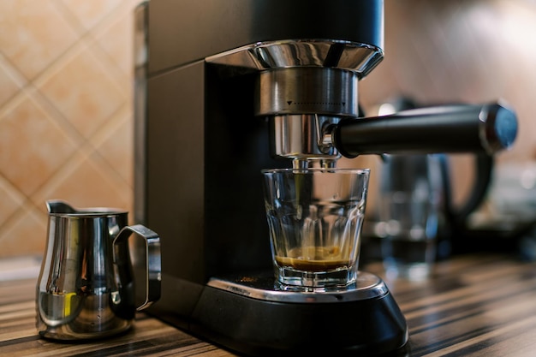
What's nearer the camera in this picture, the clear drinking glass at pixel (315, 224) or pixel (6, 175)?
The clear drinking glass at pixel (315, 224).
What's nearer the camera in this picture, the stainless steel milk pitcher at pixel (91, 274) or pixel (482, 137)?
Pixel (482, 137).
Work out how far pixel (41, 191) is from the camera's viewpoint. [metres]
About 0.873 metres.
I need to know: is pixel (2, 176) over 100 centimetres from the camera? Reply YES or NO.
NO.
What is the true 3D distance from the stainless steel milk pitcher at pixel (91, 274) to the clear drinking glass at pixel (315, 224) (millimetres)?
About 170 millimetres.
